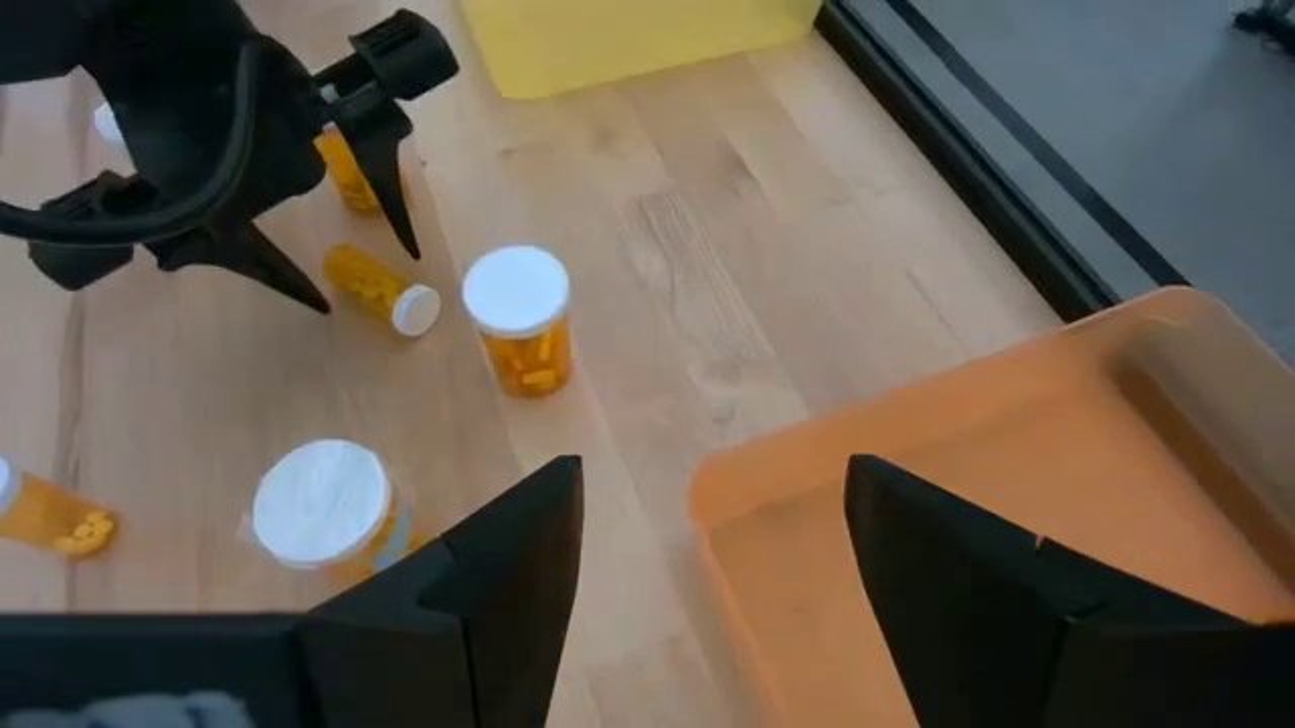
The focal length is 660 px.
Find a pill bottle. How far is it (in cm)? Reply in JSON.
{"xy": [514, 284], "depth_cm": 27.5}
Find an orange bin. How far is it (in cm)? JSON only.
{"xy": [1107, 433], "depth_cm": 31.8}
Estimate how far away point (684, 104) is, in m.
0.434
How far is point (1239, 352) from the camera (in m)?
0.276
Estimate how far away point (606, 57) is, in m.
0.426
